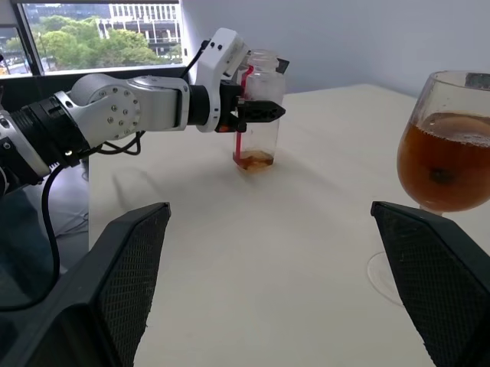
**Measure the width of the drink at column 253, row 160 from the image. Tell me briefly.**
Maybe 3.1 centimetres.

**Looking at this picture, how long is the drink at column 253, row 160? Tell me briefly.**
Looks like 5.6 centimetres.

